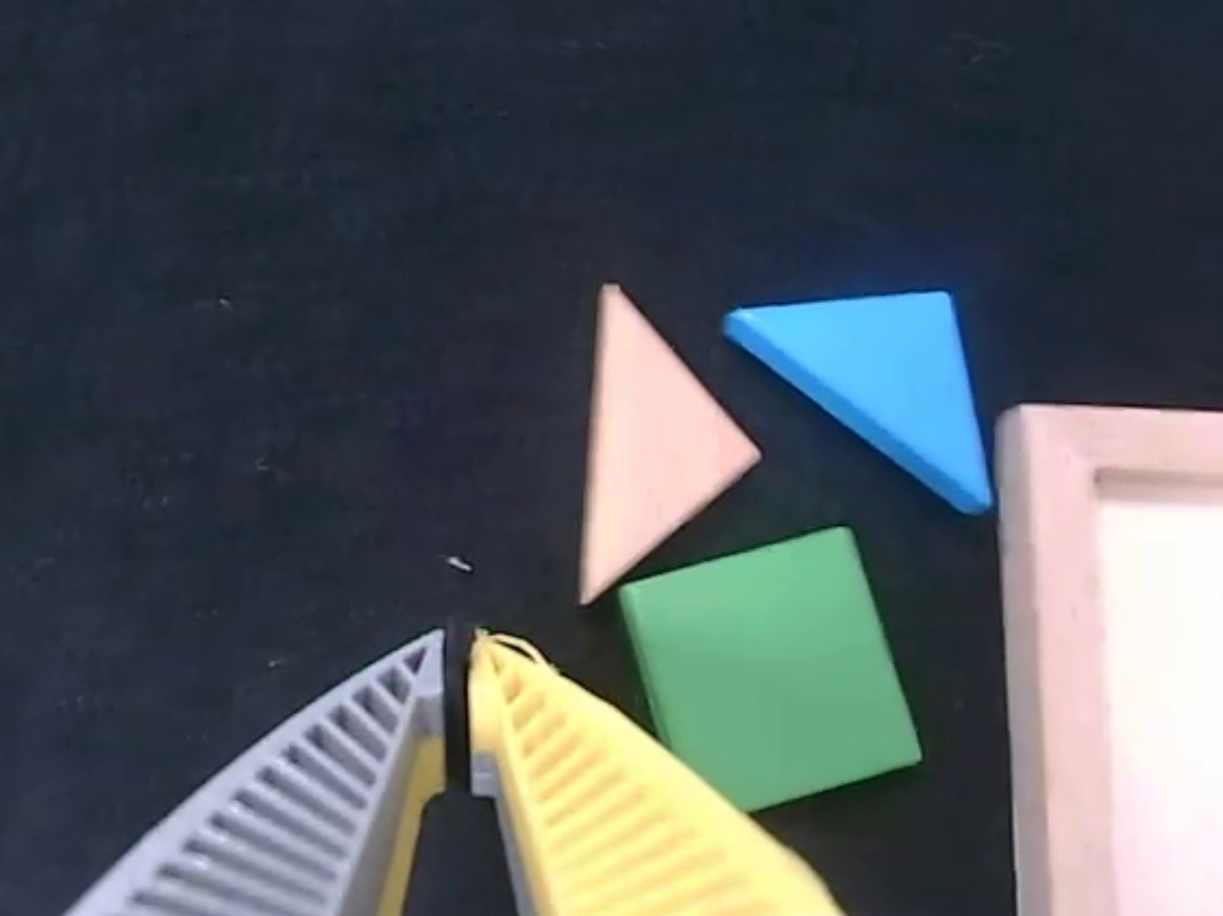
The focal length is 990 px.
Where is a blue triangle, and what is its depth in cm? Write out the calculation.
Position in the image: (882, 379)
Endpoints: (847, 425), (946, 293)
Size in the image = √((946 − 847)² + (425 − 293)²) = 165 px
Physical size ≈ 2.5 cm
Distance from the camera = focal length × physical size ÷ size in the image = 990 × 2.5 ÷ 165 = 15.0 cm
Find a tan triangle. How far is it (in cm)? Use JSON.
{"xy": [653, 444], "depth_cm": 14.6}
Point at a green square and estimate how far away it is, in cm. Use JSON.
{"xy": [771, 664], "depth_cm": 14.1}
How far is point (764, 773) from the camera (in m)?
0.139
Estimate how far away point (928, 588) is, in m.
0.153
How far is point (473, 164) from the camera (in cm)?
16.0
